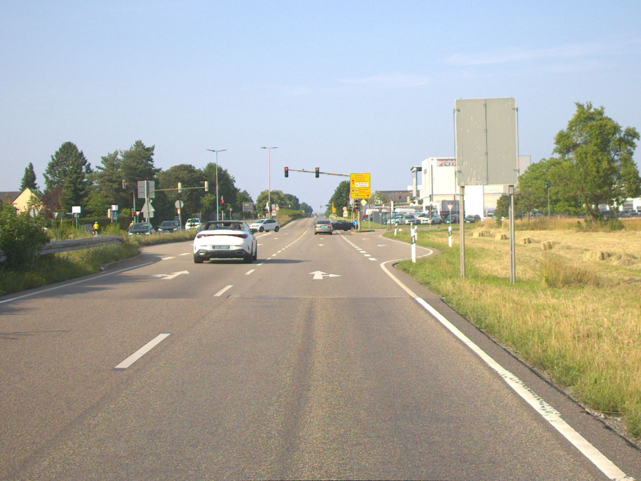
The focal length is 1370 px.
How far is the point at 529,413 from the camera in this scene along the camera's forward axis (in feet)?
34.8

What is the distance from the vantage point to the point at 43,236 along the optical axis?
3149cm

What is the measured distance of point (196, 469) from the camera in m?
8.32

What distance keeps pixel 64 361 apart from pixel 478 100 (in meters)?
19.0

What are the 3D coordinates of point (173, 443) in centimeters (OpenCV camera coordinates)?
(-98, 134, 915)

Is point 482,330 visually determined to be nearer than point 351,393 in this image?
No

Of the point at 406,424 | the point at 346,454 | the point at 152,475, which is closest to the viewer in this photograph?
the point at 152,475

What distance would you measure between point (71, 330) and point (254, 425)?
27.0 feet

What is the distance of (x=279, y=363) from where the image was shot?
14124mm

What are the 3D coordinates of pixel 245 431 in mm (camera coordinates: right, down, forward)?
(-529, 1339, 9722)

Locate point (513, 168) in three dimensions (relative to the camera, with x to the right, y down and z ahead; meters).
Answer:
(4.47, -1.67, 31.75)

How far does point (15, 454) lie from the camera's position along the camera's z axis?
8796mm

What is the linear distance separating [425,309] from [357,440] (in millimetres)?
12660

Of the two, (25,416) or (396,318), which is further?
(396,318)

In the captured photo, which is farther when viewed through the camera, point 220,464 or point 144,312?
point 144,312

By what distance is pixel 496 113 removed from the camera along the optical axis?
31753mm

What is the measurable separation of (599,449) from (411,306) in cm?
1365

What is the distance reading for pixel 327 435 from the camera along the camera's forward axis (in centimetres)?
954

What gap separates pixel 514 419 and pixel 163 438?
270 cm

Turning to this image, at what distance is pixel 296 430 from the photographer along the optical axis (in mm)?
9756

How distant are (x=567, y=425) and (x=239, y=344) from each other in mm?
6730

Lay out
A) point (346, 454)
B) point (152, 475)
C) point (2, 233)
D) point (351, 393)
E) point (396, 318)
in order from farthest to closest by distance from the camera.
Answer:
1. point (2, 233)
2. point (396, 318)
3. point (351, 393)
4. point (346, 454)
5. point (152, 475)

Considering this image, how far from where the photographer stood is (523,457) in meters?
8.73
